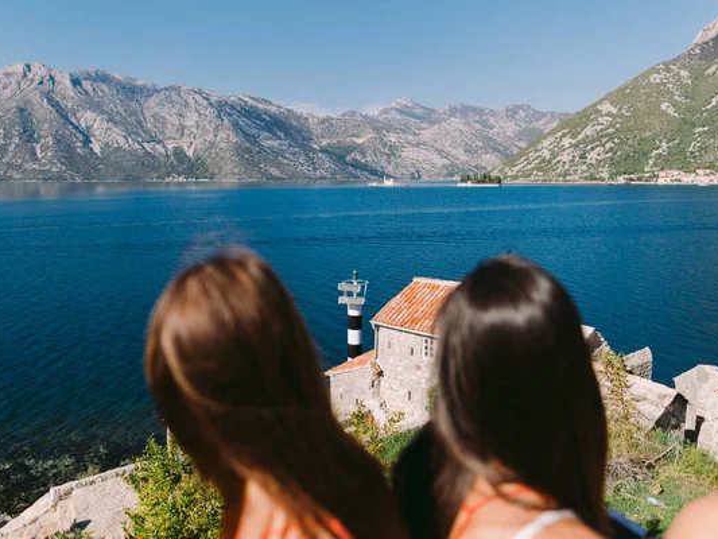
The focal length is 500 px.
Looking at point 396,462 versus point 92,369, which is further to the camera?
point 92,369

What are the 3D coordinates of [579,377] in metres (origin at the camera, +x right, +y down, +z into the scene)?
(0.71, 0.35, 1.62)

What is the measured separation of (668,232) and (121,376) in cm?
8073

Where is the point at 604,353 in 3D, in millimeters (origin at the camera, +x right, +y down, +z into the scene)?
(7119, 2450, 14744)

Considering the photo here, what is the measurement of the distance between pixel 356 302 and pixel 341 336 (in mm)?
10477

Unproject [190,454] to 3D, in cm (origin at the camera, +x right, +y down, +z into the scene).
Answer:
(-54, 59, 161)

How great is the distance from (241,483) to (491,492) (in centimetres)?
77

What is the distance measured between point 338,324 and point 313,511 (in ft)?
127

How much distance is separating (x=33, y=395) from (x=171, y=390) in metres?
33.8

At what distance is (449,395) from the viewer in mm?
1614

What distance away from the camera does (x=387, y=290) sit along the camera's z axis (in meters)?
48.0

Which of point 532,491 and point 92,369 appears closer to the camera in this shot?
point 532,491

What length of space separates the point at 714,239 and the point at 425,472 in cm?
8635

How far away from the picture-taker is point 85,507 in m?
17.2

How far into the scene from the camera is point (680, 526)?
1.44 metres

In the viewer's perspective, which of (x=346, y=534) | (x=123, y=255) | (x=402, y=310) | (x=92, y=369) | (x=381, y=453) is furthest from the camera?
(x=123, y=255)

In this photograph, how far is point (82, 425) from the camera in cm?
2671

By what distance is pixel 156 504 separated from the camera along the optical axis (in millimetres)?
8466

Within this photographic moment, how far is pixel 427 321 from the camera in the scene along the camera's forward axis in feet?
65.9

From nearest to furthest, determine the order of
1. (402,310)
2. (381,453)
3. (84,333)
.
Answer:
(381,453), (402,310), (84,333)

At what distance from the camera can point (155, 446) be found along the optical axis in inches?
418

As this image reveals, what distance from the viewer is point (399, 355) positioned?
21443 millimetres

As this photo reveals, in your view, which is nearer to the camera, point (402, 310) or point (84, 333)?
point (402, 310)
